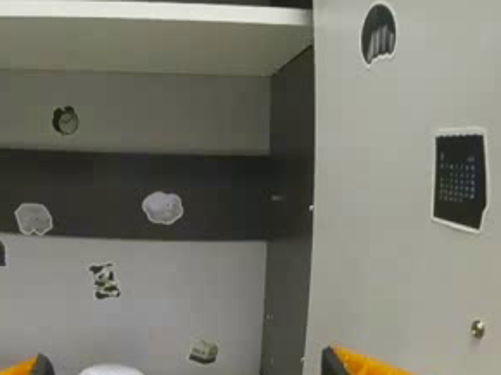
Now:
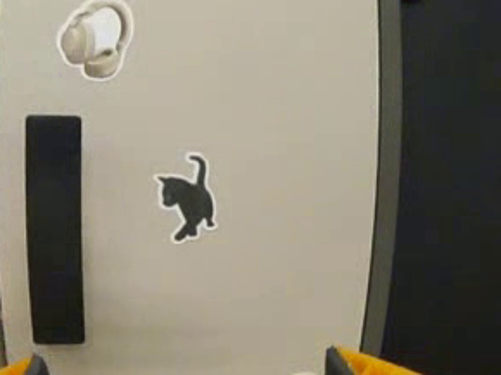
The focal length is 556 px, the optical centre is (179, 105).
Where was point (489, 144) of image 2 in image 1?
hidden
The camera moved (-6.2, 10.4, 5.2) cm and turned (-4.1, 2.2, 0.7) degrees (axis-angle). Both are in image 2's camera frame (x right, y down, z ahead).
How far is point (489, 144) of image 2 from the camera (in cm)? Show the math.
Same point in image 1: hidden, so can't triangulate
Depth ≈ 94.8 cm
